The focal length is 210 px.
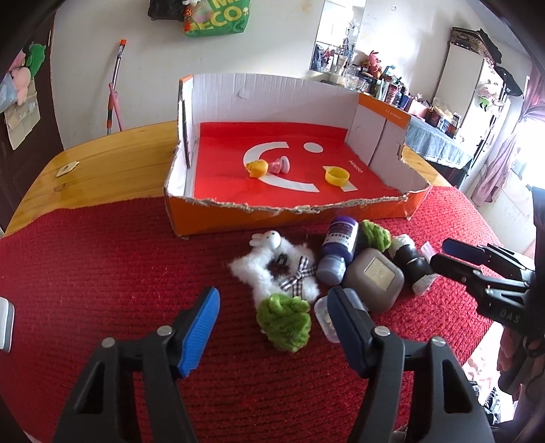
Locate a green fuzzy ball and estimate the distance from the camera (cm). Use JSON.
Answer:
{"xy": [284, 322], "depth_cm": 11.0}

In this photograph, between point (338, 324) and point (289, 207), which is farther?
point (289, 207)

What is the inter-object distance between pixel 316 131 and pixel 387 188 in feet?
0.526

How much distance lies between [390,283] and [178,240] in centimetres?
17.6

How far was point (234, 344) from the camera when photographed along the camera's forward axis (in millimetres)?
119

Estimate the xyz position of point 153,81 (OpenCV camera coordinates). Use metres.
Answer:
(-0.702, -0.901, 0.823)

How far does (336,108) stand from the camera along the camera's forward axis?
0.983 ft

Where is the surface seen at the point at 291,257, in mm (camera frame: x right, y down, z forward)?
(13, 16, 154)

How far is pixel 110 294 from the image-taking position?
0.121m

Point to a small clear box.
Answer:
(322, 319)

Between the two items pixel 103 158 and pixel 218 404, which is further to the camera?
pixel 103 158

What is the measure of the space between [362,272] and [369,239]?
3.5 cm

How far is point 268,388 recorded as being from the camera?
0.102 meters

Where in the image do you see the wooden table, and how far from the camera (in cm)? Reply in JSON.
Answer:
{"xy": [102, 160], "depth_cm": 24.8}

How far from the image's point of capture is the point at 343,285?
14.7 centimetres

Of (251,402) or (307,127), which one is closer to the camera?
(251,402)

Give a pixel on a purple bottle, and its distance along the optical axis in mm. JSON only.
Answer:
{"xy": [339, 252], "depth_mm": 153}

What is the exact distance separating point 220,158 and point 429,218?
0.309m

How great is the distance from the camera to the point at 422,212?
25.0 cm

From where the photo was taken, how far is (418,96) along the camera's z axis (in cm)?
111.5

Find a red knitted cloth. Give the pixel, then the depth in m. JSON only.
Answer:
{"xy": [102, 273], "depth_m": 0.130}

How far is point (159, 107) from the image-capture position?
968 millimetres

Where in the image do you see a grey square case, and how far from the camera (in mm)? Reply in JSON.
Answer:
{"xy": [375, 279], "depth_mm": 142}
